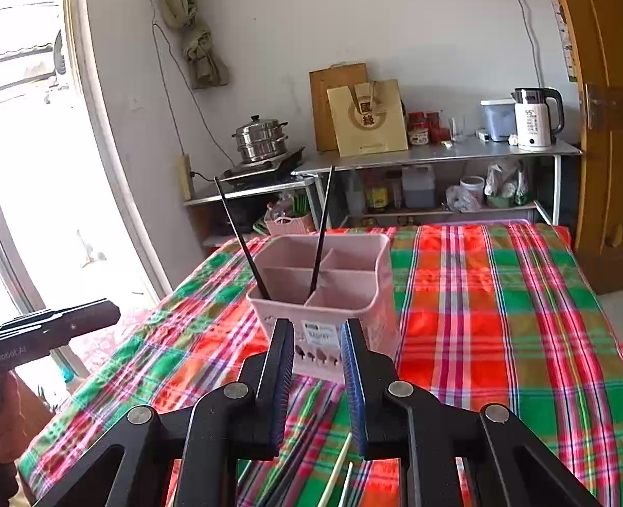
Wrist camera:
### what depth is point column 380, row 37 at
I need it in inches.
Depth: 50.4 inches.

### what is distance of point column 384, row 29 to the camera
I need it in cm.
Approximately 124.8 centimeters.

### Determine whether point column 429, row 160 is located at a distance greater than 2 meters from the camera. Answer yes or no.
No.

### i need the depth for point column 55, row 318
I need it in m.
0.153 meters or so.

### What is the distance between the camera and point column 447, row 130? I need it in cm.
133.3 centimeters or so.

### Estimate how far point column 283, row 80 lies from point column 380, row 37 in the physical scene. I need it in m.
I'd say 0.581 meters.

